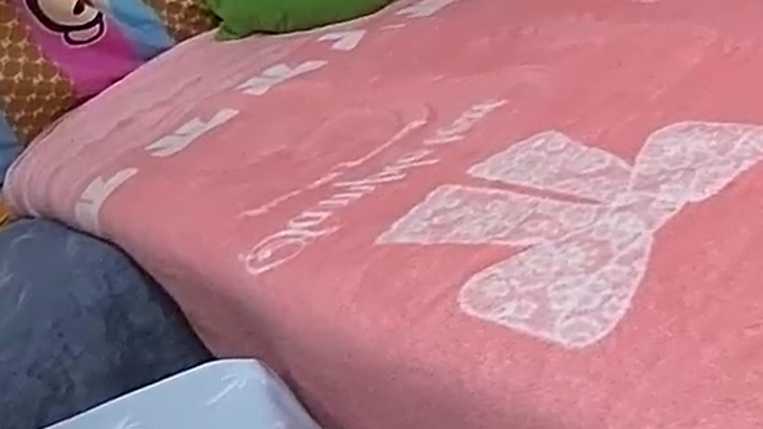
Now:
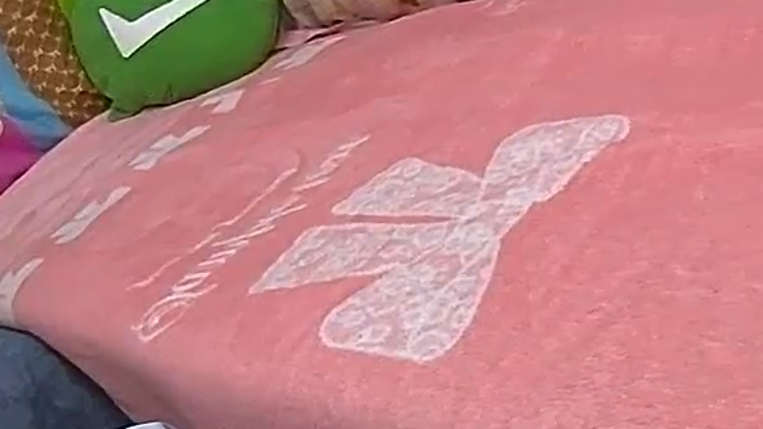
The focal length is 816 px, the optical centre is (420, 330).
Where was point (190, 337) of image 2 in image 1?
[308, 278]
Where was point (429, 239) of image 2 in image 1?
[576, 220]
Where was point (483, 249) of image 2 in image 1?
[635, 241]
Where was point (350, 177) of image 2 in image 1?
[487, 140]
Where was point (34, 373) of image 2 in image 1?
[112, 285]
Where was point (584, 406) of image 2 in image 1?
[743, 423]
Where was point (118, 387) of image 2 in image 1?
[204, 314]
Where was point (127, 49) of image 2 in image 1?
out of view
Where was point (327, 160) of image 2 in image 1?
[460, 118]
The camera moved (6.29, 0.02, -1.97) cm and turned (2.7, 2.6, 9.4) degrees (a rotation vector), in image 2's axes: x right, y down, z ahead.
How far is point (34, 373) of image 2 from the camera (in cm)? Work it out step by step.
Same point in image 1: (112, 285)
Lens distortion: too large to triangulate
Depth ≈ 86.8 cm
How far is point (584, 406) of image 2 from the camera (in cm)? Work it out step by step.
Same point in image 1: (743, 423)
Lens distortion: too large to triangulate
Depth ≈ 38.3 cm
